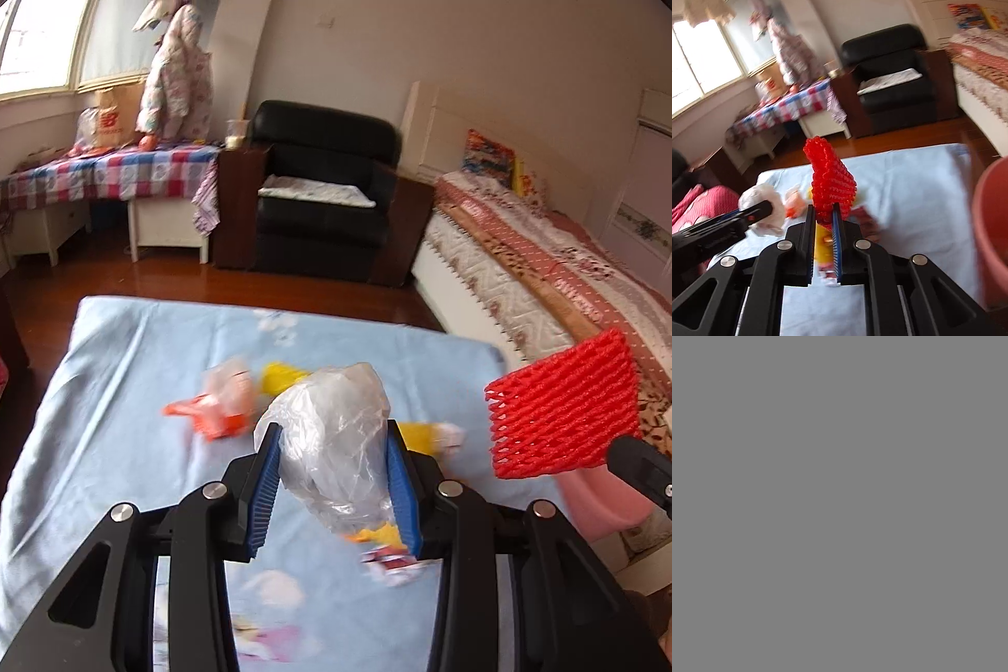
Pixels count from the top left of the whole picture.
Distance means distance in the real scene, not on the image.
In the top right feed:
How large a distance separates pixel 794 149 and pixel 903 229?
1770mm

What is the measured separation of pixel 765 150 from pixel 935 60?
1.82m

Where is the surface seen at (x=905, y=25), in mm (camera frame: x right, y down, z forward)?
(682, -1366, 1328)

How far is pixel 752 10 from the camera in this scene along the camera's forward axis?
1.48 meters

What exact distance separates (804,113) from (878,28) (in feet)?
3.92

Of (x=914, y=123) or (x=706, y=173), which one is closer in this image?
(x=706, y=173)

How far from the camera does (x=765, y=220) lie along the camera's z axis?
0.20 metres

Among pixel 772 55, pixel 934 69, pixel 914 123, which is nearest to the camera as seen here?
pixel 934 69

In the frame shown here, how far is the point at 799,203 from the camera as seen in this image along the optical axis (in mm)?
361

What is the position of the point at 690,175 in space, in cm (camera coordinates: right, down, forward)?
(-105.2, 6.3, 99.9)

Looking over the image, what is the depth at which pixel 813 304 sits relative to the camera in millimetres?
209

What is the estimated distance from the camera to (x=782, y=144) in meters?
2.17

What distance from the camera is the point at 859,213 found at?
0.25 meters

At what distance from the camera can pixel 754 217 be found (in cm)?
18.6

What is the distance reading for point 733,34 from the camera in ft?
5.59

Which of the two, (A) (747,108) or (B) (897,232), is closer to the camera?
(B) (897,232)

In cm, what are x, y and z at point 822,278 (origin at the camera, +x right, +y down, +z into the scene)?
(-2.3, 16.5, 24.0)

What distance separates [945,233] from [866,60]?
68.31 inches

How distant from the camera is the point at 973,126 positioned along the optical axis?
3.511 feet

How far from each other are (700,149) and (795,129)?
3.782 feet

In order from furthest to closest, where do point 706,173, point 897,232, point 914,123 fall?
1. point 914,123
2. point 706,173
3. point 897,232

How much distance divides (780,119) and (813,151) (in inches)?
63.41

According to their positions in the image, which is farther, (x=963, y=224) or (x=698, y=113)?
(x=698, y=113)
